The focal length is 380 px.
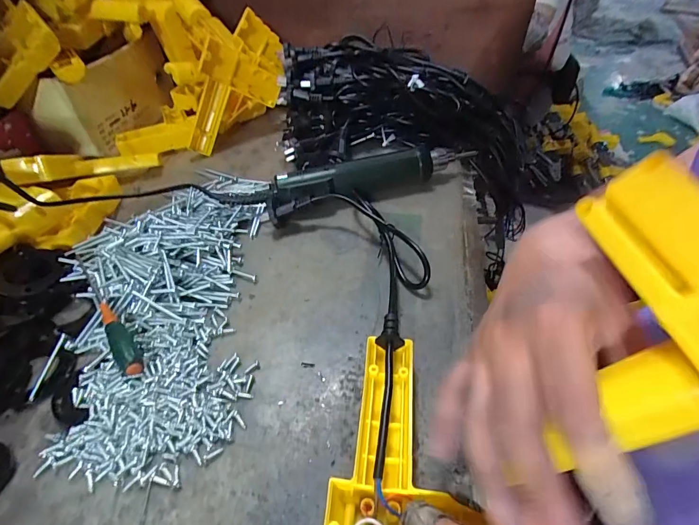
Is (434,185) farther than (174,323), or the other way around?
(434,185)

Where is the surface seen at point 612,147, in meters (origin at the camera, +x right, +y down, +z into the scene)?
(1.185, -0.518, 1.708)

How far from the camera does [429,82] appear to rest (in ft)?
1.66

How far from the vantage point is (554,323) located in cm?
16.9

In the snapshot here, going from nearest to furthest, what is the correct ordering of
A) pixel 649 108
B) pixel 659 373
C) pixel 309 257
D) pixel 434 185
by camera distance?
pixel 659 373, pixel 309 257, pixel 434 185, pixel 649 108

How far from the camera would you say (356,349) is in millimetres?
305

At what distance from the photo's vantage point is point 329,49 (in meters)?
0.52

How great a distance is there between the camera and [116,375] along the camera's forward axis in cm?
28.8

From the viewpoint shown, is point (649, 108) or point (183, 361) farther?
point (649, 108)

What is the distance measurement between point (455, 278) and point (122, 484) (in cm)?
29.8

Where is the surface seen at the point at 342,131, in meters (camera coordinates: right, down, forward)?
(-0.009, -0.169, 0.485)

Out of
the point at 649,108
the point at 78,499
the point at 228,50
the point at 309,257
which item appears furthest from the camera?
the point at 649,108

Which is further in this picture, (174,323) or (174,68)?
(174,68)

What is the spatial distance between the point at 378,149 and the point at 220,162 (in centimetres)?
22.7

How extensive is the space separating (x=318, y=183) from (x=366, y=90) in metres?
0.18

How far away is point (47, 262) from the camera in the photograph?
35.3cm

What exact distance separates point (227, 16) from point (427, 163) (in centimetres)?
61.1

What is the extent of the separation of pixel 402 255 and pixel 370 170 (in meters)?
0.12

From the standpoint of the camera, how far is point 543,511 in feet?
0.50

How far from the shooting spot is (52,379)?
29.7cm

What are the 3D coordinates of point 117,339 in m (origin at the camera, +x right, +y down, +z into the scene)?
(-0.181, 0.060, 0.296)

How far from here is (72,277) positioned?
346 mm

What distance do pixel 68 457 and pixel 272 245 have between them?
9.31 inches
